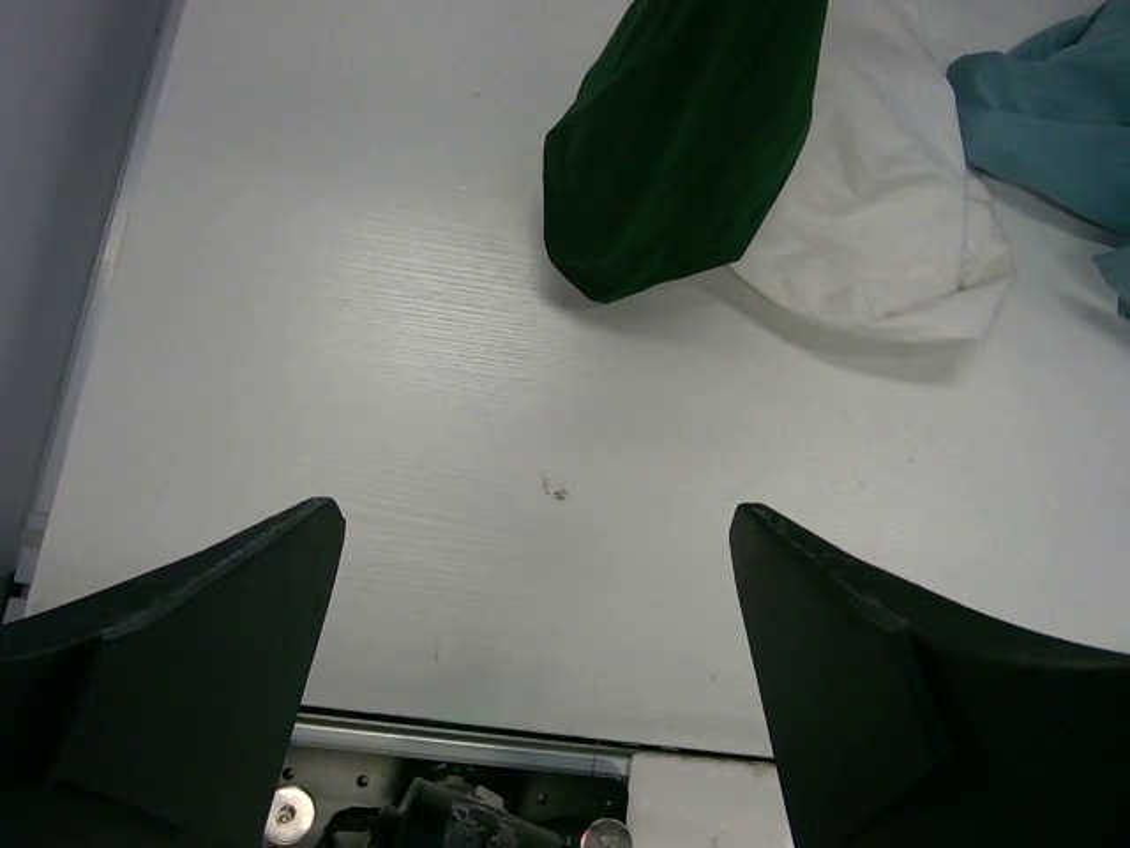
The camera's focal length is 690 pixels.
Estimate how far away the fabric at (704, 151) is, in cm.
34.5
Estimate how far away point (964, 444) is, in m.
0.456
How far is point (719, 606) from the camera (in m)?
0.423
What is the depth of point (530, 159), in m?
0.452
